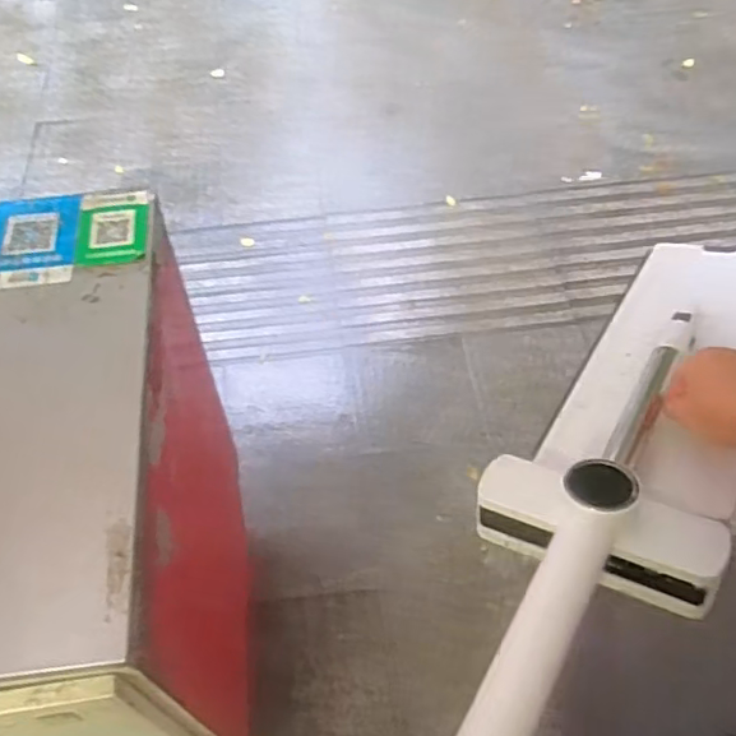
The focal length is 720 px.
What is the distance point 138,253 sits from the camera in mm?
867

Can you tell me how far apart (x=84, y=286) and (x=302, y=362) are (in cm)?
106.5

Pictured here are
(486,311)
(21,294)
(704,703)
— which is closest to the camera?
(21,294)

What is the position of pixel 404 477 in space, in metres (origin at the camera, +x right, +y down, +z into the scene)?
(0.080, 0.237, 1.563)

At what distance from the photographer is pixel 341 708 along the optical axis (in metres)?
1.34

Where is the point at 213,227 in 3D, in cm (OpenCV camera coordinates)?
(-47.6, -43.2, 223.0)

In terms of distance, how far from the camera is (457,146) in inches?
95.57

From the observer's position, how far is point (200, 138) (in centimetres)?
248.6

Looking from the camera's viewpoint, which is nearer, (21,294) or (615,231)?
(21,294)

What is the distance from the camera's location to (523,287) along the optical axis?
6.628ft

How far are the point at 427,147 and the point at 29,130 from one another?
1.43 metres

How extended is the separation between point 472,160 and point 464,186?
0.420 feet

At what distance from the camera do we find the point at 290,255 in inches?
84.17

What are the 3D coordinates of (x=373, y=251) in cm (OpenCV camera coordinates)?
(1.5, -34.5, 215.7)

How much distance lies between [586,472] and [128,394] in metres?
0.46

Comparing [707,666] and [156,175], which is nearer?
[707,666]

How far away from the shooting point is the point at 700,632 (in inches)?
54.26

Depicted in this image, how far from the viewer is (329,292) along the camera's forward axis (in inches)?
80.81

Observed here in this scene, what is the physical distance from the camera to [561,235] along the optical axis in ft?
7.17

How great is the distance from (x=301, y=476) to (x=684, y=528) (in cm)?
122.5

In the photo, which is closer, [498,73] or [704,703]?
[704,703]

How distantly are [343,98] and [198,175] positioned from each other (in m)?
0.62

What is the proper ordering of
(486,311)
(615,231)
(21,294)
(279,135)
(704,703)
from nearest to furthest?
(21,294) < (704,703) < (486,311) < (615,231) < (279,135)
